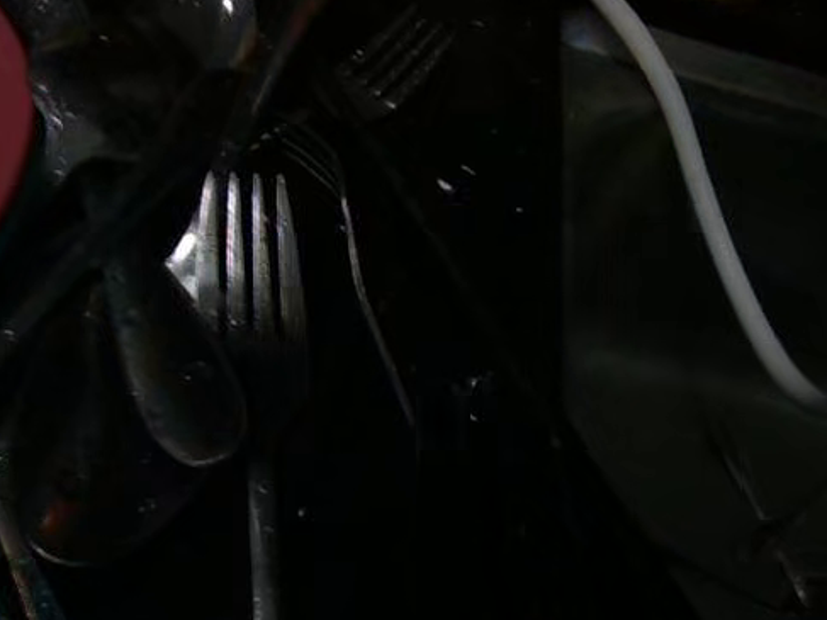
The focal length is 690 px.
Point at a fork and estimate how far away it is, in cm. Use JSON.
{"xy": [384, 72], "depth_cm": 22.7}
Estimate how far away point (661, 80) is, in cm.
31.5
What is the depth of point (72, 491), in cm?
12.4
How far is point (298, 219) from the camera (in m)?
0.168
